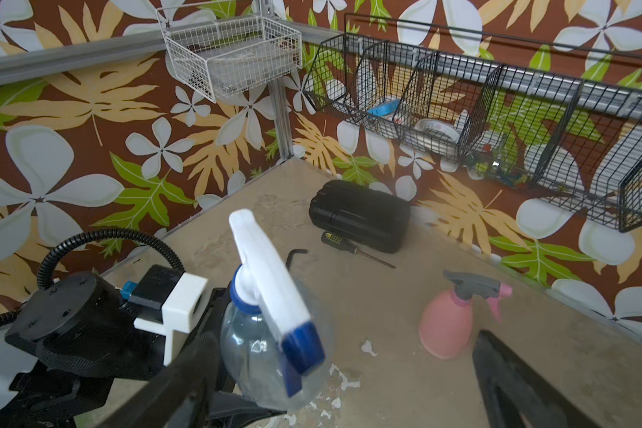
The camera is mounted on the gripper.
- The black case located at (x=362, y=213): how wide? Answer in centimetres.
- 14.1 cm
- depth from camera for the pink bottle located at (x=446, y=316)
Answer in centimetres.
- 43.6 cm
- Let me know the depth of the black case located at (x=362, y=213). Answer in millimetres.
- 655 mm
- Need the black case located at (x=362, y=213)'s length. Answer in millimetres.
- 245 mm
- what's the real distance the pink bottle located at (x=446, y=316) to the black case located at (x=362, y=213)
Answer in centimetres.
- 29.0 cm
